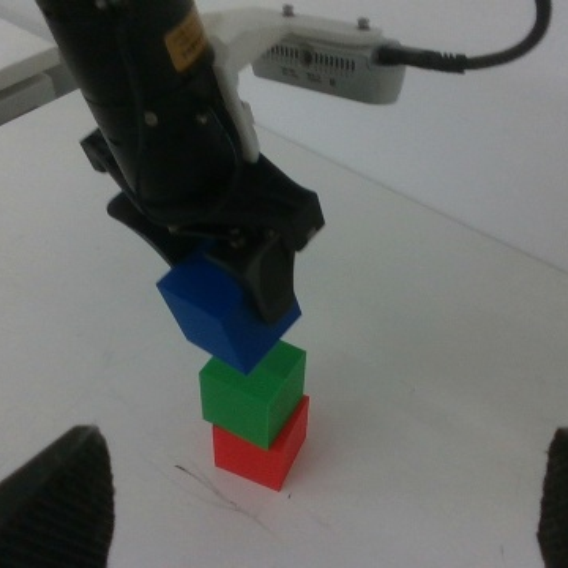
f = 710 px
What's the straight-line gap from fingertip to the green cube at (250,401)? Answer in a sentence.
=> The distance separating the green cube at (250,401) from the fingertips is 0.305 meters.
